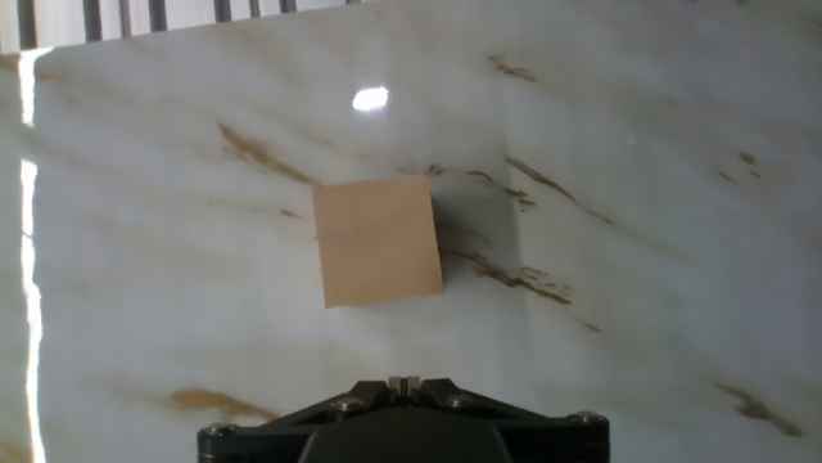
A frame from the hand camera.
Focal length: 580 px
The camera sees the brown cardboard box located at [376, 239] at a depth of 275 mm.
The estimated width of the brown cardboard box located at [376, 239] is 55 mm.
